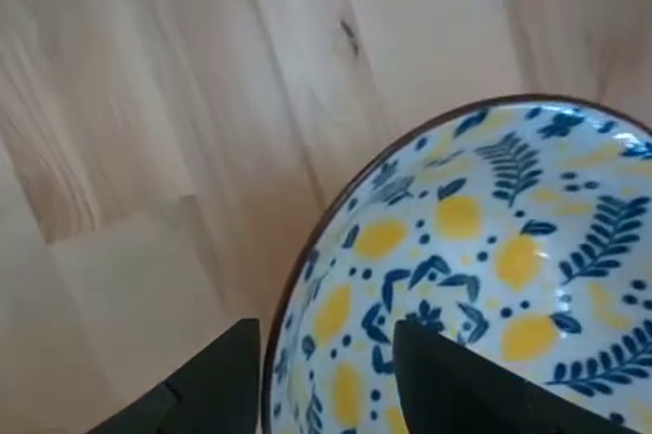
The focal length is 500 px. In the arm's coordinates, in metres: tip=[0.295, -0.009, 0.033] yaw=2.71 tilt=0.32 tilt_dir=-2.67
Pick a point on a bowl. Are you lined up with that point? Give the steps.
Bowl: pixel (525, 232)
Where the gripper would land: (305, 318)
Offset right in the picture: about 0.062 m
Offset up in the picture: about 0.022 m
Picture right, in the arm's axes = (cos(yaw), sin(yaw)) = (cos(2.71), sin(2.71)) = (-0.908, 0.418)
Picture up, in the arm's axes = (-sin(yaw), cos(yaw)) = (-0.418, -0.908)
Move = offset right * picture right + offset up * picture up = 0.062 * (-0.908, 0.418) + 0.022 * (-0.418, -0.908) = (-0.065, 0.006) m
New position = tip + move = (0.295, -0.009) + (-0.065, 0.006) = (0.230, -0.003) m
Length of the move = sqrt((-0.065)^2 + 0.006^2) = 0.065 m
Lined up (within 0.02 m)? 0.065 >= 0.02, so no
